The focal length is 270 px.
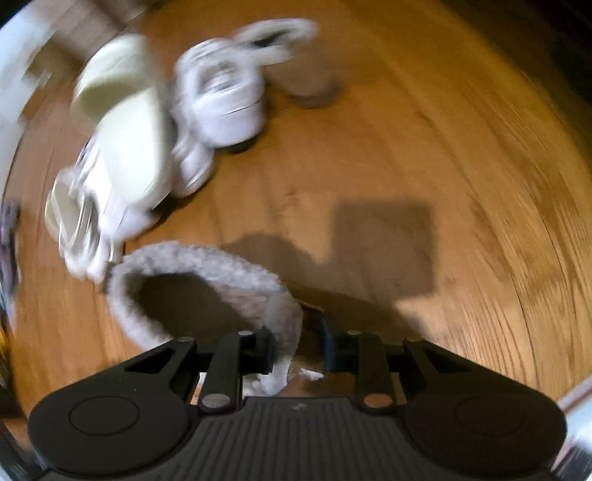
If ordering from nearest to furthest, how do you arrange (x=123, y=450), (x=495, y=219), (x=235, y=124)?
(x=123, y=450) < (x=495, y=219) < (x=235, y=124)

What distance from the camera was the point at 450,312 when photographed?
0.23 m

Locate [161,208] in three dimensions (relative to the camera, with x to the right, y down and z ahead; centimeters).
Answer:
(-18.2, -6.4, 33.4)

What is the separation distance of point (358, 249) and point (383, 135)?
137 millimetres

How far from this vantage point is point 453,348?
222 millimetres

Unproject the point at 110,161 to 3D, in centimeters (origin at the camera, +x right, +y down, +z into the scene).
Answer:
(-22.8, -11.4, 26.6)

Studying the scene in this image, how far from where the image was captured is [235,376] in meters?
0.07

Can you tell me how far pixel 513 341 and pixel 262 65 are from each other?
0.40 metres

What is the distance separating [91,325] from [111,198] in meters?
0.25

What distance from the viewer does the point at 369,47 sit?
32.2 centimetres

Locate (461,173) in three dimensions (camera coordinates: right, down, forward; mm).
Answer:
(174, -89, 252)

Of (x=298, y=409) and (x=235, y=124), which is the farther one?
(x=235, y=124)

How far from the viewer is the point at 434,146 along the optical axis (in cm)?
26.5

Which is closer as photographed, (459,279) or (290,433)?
(290,433)

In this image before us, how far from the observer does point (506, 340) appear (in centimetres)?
20.6

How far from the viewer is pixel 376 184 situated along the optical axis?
10.90 inches

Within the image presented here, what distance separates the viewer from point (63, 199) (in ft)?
1.09

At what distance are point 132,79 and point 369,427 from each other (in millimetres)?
357

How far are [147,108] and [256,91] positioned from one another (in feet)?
0.44

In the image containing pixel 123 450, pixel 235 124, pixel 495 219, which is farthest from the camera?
pixel 235 124

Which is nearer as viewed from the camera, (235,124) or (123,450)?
(123,450)

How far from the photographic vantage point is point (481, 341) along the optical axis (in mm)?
215

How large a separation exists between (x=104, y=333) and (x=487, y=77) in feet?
2.29
